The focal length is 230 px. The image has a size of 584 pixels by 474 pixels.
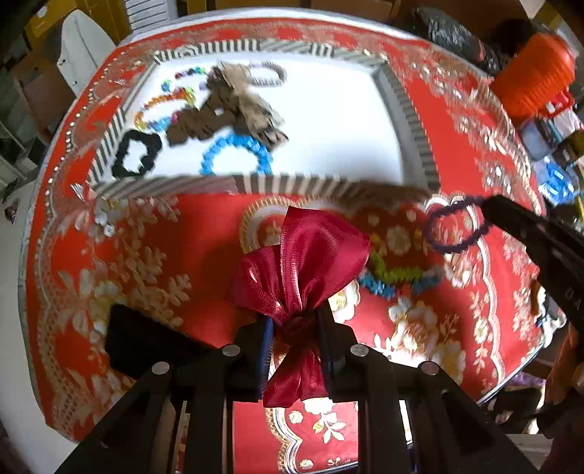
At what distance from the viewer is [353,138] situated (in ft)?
0.758

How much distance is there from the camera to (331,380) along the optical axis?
0.220 feet

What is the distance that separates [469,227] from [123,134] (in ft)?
1.367

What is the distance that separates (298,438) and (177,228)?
0.208 metres

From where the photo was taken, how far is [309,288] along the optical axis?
11.1 centimetres

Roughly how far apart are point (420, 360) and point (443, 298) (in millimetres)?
66

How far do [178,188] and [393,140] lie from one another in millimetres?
235

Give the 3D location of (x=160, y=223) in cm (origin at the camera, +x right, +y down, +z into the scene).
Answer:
(-11.7, -1.3, 18.3)

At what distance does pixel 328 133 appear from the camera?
22.9 cm

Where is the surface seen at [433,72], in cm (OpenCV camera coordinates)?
(30.0, -35.8, 33.7)

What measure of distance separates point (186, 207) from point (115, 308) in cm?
10.7

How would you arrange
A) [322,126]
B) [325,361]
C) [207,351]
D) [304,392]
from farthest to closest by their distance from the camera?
1. [322,126]
2. [207,351]
3. [304,392]
4. [325,361]

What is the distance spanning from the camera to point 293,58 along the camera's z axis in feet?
0.848

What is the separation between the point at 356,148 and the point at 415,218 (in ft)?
0.313

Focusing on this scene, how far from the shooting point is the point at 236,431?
0.138 meters

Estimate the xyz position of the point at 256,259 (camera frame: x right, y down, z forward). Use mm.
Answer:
(-18, 11, 117)

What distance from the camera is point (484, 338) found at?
0.184 meters

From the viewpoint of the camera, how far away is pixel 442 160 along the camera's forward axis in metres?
0.248

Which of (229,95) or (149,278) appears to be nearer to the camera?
(149,278)

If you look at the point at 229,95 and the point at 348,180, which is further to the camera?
the point at 229,95

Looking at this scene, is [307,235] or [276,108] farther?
[276,108]

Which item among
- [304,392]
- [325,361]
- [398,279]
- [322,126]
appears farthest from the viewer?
[322,126]

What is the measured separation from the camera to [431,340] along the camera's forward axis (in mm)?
179
